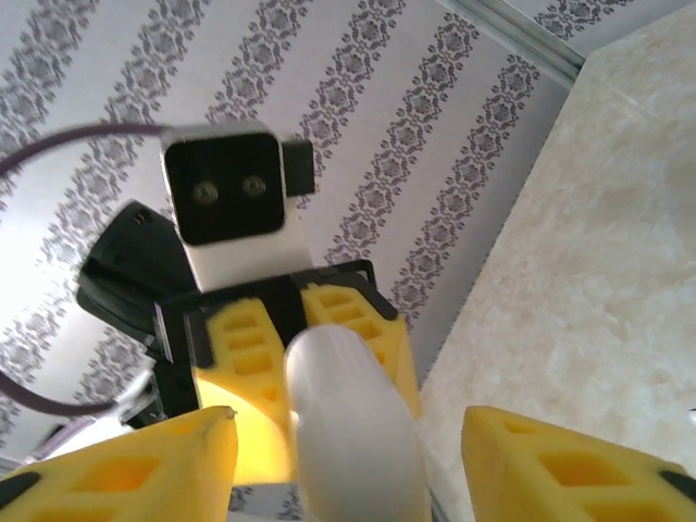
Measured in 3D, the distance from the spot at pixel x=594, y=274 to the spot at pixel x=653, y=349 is 5 inches.
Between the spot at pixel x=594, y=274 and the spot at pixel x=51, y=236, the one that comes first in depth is the spot at pixel x=594, y=274.
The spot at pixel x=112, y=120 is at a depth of 26 inches.
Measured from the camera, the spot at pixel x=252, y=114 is 27 inches away.
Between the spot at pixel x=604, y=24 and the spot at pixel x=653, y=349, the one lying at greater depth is the spot at pixel x=604, y=24.
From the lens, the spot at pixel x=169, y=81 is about 26 inches away.
